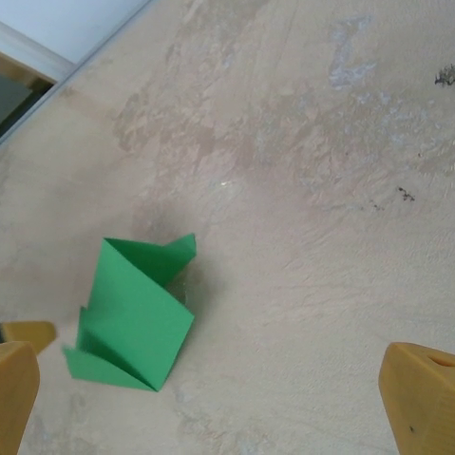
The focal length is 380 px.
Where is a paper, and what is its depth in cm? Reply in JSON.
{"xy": [133, 329], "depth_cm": 30.8}
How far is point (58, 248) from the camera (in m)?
0.490
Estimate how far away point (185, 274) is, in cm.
32.4
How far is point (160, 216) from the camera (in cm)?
36.3
